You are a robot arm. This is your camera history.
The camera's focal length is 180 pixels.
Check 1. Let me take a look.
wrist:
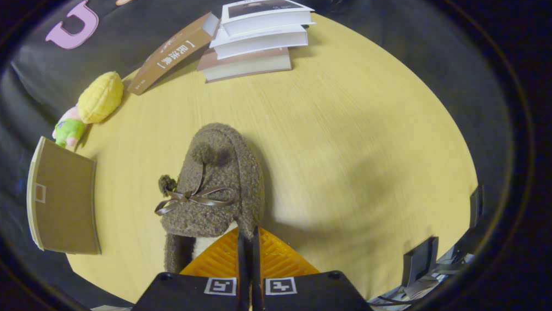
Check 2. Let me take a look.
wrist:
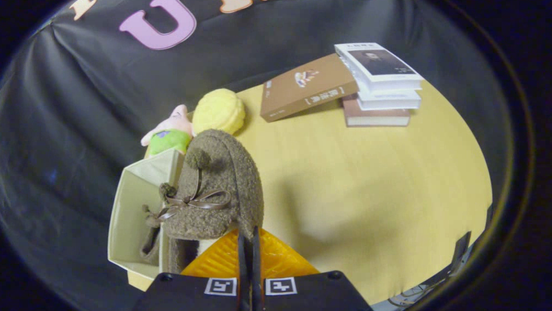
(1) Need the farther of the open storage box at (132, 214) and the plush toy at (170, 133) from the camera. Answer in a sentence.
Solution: The more distant is the plush toy.
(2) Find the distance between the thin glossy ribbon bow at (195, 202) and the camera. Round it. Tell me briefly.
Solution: 13 cm or so.
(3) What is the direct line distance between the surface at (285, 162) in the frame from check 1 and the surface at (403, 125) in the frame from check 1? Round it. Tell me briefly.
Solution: Somewhere around 21 cm.
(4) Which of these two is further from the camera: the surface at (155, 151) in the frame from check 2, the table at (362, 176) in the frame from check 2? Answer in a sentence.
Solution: It's the surface at (155, 151) in the frame from check 2.
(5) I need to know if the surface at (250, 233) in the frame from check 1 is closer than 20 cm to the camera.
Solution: yes
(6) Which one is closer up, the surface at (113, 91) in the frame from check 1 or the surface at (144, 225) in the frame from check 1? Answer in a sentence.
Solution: It's the surface at (144, 225) in the frame from check 1.
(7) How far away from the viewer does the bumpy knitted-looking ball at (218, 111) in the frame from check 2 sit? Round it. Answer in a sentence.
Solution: It's about 44 cm away.
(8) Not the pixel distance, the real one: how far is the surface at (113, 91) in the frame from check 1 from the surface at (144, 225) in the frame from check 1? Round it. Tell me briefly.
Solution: Approximately 41 cm.
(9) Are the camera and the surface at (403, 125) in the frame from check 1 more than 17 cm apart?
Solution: yes
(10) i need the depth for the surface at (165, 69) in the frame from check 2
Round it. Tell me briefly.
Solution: Depth: 59 cm.
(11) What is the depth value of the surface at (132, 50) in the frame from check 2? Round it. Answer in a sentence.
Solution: I'd estimate 45 cm.
